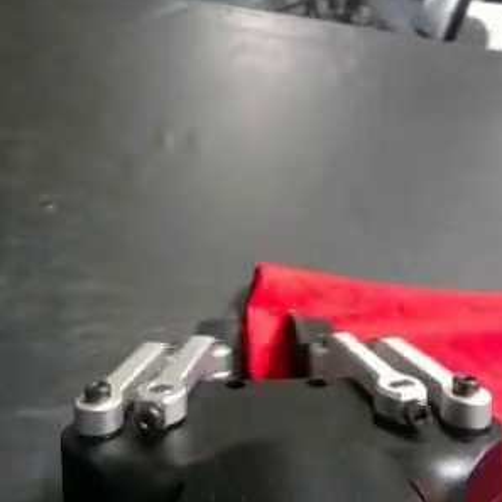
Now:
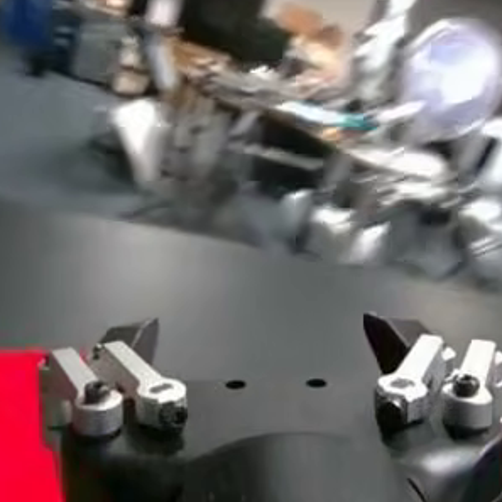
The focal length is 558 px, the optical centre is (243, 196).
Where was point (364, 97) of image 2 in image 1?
out of view
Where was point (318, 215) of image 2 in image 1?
[471, 9]
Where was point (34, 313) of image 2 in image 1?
[361, 150]
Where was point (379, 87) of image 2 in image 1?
out of view
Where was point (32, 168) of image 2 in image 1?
out of view
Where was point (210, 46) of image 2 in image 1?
out of view
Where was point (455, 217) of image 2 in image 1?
out of view
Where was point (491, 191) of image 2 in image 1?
out of view
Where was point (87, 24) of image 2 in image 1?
out of view
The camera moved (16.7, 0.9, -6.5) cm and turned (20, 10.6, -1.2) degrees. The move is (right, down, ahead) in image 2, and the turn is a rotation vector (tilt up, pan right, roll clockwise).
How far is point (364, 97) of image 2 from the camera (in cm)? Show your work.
Same point in image 1: out of view, so can't triangulate
Depth by eye ≈ 302.0 cm
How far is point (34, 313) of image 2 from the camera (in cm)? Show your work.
Same point in image 1: (361, 150)
Lens distortion: small
Corrected for the turn = (361, 150) rotated by (-20, -10.6, 1.2) degrees = (256, 349)
Shift in x = 256 - 34 = 222 px
Pixels from centre = 256 - 243 = 13 px
Depth = (focal length × move right - pixels from centre × move ahead) / shift = (558 × 16.7 - 13 × (-6.5)) / 222 = (9318.6 - (-84.5)) / 222 = 9403.1 / 222 = 42.4 cm
